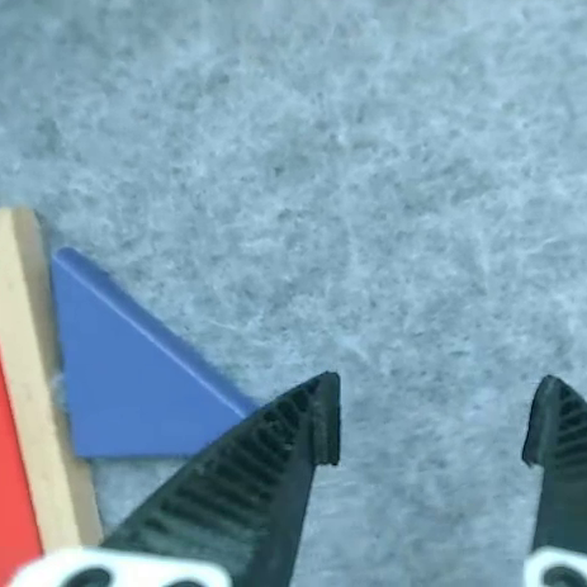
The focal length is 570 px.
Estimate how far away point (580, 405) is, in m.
0.109
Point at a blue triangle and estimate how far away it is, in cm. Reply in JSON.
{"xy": [122, 373], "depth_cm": 12.6}
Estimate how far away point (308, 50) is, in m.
0.124
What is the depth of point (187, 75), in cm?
12.6
